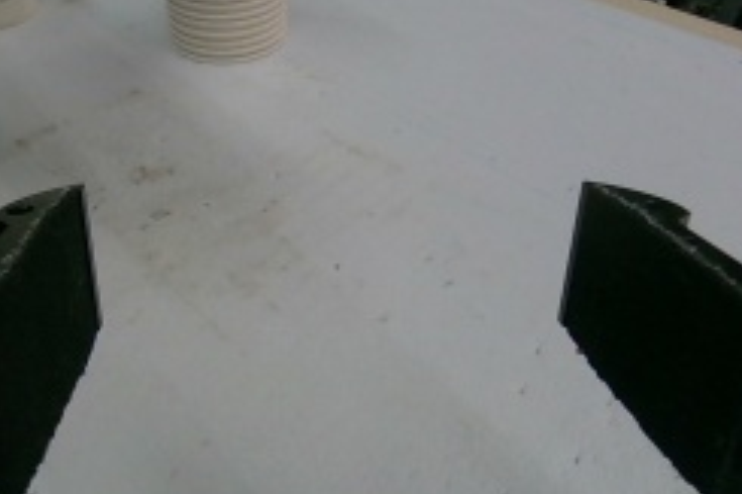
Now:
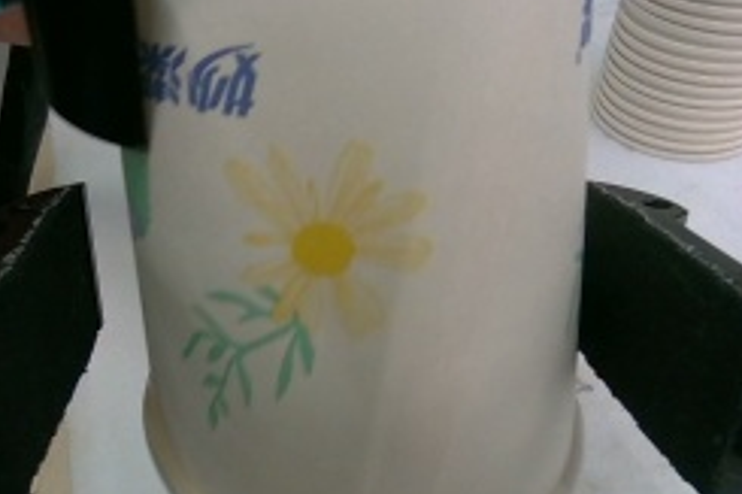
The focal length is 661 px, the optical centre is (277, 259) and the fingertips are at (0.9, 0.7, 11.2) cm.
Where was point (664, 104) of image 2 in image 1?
[203, 22]
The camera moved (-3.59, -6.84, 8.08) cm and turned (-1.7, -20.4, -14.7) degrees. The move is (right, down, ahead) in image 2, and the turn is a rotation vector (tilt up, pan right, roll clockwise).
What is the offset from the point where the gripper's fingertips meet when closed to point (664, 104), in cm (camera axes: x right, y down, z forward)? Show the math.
Same point in image 1: (203, 22)
Lens distortion: small
With the camera's turn undone = (203, 22) rotated by (1.7, 20.4, 14.7) degrees = (510, 9)
Disparity in x = 510 - 664 = -154 px
Pixels from centre = 510 - 277 = 233 px
Depth = (focal length * move right - pixels from centre * move ahead) / disparity = (661 * (-3.59) - 233 * 8.08) / (-154) = (-2372.99 - 1882.64) / (-154) = -4255.63 / (-154) = 27.6 cm
Right of the camera = (x - centre x) * depth / focal length = (664 - 277) * 27.6 / 661 = 16.2 cm
Down from the camera = (y - centre y) * depth / focal length = (104 - 259) * 27.6 / 661 = -6.5 cm
From the fingertips = (right, down, depth) - fingertips = (16.2, -6.5, 27.6) - (0.9, 0.7, 11.2) = (15.3, -7.2, 16.4) cm
If I closed now, would that point be between the fingertips? no
